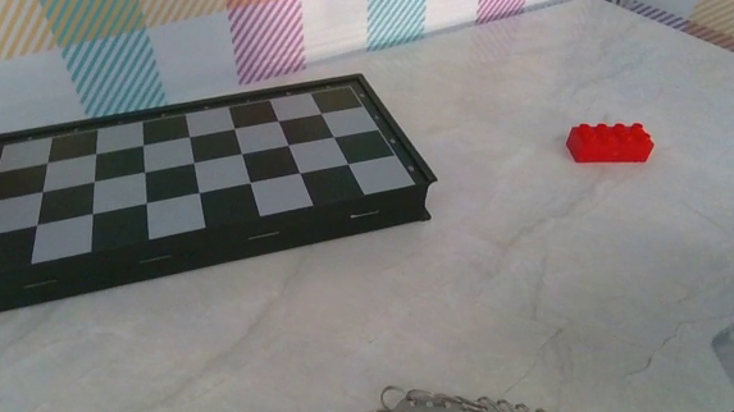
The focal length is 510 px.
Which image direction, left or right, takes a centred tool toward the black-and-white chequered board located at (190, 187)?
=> left
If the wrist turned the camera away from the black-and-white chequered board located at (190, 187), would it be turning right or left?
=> right
